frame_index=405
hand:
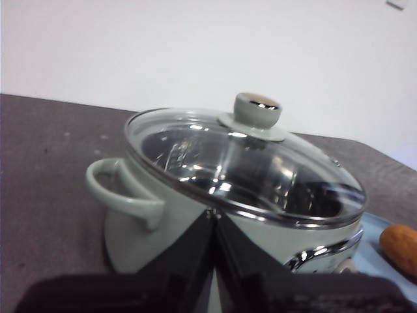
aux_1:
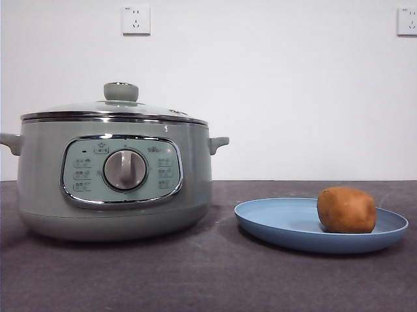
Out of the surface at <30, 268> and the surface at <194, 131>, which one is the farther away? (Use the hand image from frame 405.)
As for the surface at <30, 268> and the surface at <194, 131>, the farther away is the surface at <194, 131>.
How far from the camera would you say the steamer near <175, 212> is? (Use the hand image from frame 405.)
The steamer near <175, 212> has a depth from the camera of 0.211 metres.
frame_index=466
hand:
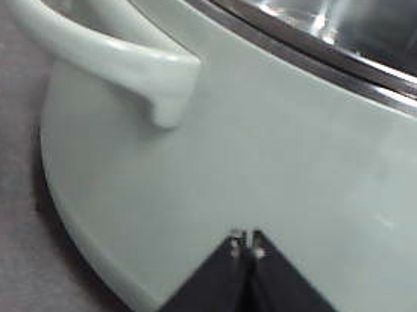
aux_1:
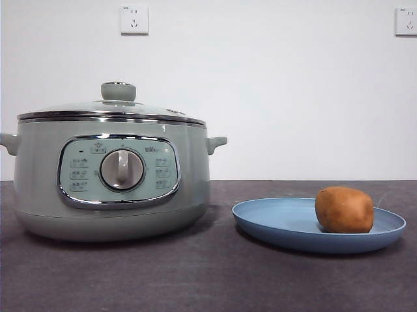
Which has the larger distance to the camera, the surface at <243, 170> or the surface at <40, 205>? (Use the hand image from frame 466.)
As for the surface at <243, 170> and the surface at <40, 205>, the farther away is the surface at <40, 205>.
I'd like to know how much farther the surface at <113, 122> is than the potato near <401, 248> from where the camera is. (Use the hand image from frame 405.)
Depth-wise, the surface at <113, 122> exceeds the potato near <401, 248> by 0.240 metres.
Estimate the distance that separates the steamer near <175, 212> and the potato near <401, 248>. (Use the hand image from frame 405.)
A straight line from the steamer near <175, 212> to the potato near <401, 248> would be 0.364 metres long.
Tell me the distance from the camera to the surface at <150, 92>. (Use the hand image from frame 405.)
The surface at <150, 92> has a depth from the camera of 0.772 metres.
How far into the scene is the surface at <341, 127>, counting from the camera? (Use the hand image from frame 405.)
Looking through the camera, the surface at <341, 127> is about 1.062 metres away.
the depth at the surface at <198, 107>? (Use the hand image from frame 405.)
The depth of the surface at <198, 107> is 0.842 metres.
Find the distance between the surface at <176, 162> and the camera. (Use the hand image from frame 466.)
The camera sees the surface at <176, 162> at a depth of 0.211 metres.
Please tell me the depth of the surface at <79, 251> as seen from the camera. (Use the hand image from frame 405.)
From where the picture was taken, the surface at <79, 251> is about 0.310 metres away.
